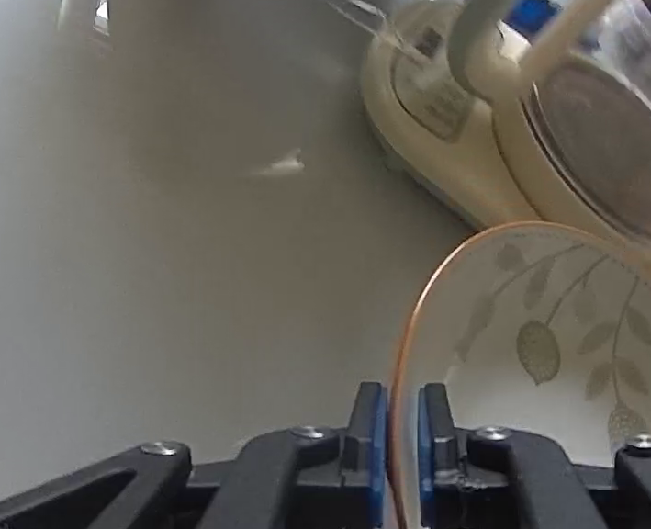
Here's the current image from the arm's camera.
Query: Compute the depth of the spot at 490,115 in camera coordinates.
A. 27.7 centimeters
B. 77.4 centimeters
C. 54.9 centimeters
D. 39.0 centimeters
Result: D.
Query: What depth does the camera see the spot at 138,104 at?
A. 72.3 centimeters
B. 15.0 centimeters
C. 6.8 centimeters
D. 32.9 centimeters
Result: D.
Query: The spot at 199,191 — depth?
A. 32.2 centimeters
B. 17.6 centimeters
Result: A.
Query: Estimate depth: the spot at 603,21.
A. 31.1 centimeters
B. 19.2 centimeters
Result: A.
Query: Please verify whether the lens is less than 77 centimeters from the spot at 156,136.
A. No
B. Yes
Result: B.
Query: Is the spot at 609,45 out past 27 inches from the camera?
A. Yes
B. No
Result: B.
